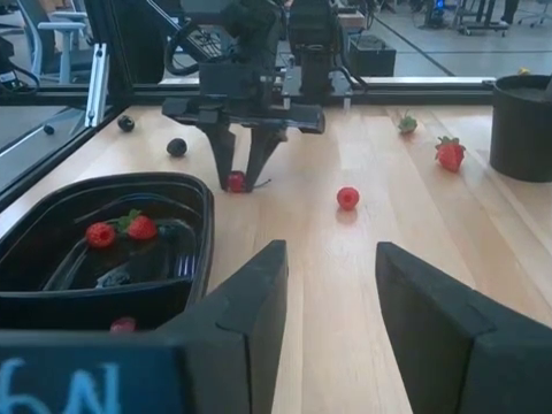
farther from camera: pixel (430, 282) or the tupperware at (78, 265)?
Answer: tupperware at (78, 265)
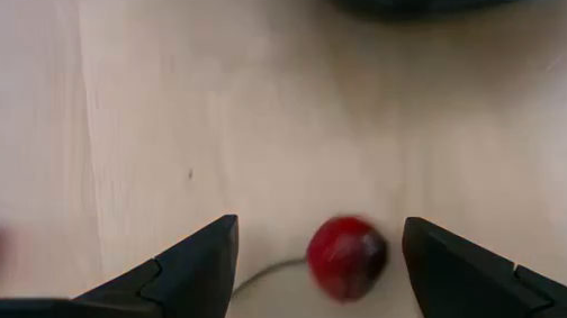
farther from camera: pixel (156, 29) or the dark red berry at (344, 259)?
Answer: pixel (156, 29)
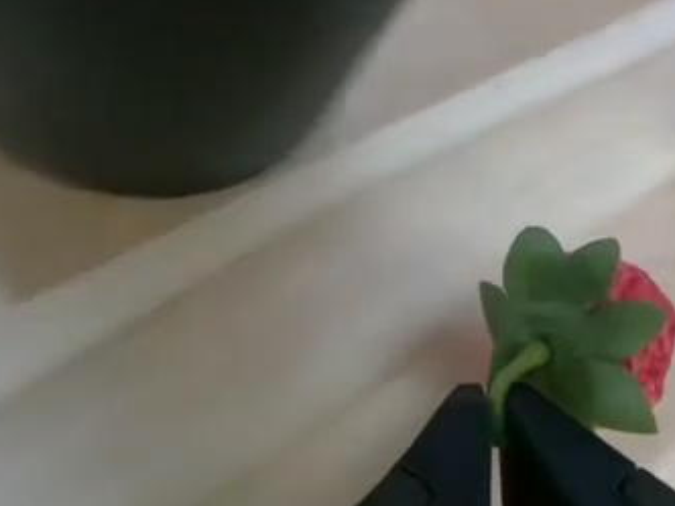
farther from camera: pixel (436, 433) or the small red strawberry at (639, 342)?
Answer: small red strawberry at (639, 342)
